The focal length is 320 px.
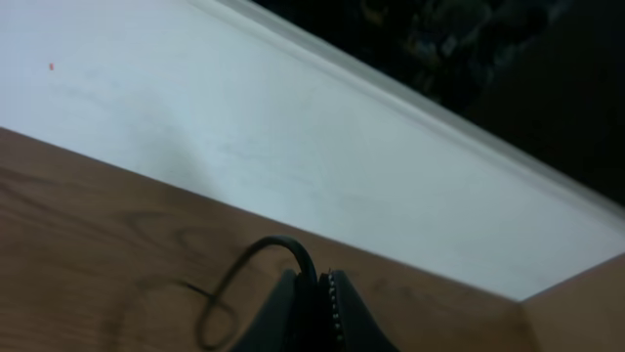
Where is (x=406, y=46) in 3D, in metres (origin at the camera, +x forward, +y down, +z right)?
(2.280, -0.936, 0.663)

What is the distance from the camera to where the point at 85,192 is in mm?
540

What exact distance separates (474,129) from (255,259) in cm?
47.8

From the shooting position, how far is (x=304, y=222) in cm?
70.9

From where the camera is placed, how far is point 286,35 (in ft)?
1.46

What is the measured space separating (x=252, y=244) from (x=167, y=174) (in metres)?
0.21

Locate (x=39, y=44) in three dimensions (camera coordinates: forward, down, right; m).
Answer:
(0.447, -0.187, -0.392)

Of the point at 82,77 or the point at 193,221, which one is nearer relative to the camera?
the point at 82,77

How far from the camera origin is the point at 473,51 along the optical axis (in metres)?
2.24

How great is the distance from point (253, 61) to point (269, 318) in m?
0.45

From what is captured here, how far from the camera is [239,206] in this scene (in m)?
0.68

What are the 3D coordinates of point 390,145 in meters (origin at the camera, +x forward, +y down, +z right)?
(0.561, -0.055, 0.133)

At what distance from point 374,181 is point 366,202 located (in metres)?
0.06

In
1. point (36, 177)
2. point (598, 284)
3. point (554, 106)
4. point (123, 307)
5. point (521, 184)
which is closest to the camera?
point (123, 307)

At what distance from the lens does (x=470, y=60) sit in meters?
2.26

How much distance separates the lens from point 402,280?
0.78 meters

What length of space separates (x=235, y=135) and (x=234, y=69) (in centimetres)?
12.0

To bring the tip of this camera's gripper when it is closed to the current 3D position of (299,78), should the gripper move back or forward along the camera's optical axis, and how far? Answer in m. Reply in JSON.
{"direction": "forward", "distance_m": 0.381}

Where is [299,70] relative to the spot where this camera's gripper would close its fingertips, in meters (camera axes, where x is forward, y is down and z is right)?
(0.373, -0.189, -0.022)

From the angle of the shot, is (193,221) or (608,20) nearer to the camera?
(193,221)

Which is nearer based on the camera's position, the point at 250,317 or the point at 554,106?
the point at 250,317

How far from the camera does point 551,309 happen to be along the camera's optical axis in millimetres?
877

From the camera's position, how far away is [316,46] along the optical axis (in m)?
0.46

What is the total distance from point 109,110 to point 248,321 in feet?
1.38

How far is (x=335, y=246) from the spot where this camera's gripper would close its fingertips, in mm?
665

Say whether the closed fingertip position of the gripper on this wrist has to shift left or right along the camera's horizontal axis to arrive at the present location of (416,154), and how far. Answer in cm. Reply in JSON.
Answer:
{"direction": "right", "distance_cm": 18.5}

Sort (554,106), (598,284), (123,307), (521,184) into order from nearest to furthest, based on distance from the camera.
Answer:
(123,307) < (521,184) < (554,106) < (598,284)
